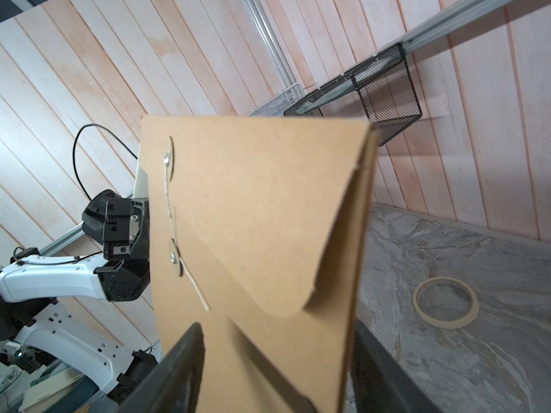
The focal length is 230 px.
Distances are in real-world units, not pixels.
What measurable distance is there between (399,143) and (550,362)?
44.3 cm

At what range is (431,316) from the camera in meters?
0.39

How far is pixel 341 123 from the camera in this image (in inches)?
1.81

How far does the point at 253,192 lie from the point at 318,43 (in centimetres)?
70.1

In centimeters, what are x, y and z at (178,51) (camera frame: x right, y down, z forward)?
(-30.6, -45.8, 72.7)

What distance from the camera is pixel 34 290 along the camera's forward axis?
380 mm

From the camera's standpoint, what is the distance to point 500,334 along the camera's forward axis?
31.8 cm

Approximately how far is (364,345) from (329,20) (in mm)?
667

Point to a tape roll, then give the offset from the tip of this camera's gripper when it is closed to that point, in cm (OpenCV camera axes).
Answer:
[445,324], offset (26.9, 12.5, 27.0)

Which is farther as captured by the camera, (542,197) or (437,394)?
(542,197)

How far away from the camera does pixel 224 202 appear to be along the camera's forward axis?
0.277ft

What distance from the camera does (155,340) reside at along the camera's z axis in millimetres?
803

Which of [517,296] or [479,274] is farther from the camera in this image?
[479,274]

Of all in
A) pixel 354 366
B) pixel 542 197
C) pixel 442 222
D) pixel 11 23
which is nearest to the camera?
pixel 354 366

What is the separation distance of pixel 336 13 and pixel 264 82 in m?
0.34

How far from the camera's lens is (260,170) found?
6.4 cm

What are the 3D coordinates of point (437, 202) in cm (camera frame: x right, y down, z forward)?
(40.5, -1.0, 57.2)

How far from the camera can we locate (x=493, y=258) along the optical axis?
40.4cm
